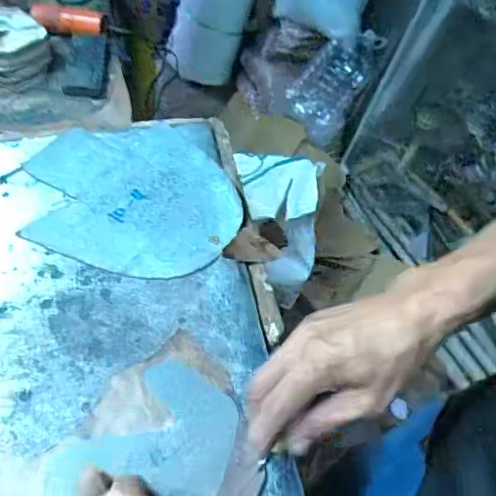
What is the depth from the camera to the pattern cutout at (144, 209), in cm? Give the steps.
Opposite edges: (21, 229), (240, 227)
True span across the line of sight ~ 23.1 cm
Span in the image = sqrt((240 - 21)**2 + (229 - 227)**2) = 219 px
Focal length ~ 530 px
Depth = focal length * true span / span in the image = 530 * 23.1 / 219 = 55.9 cm
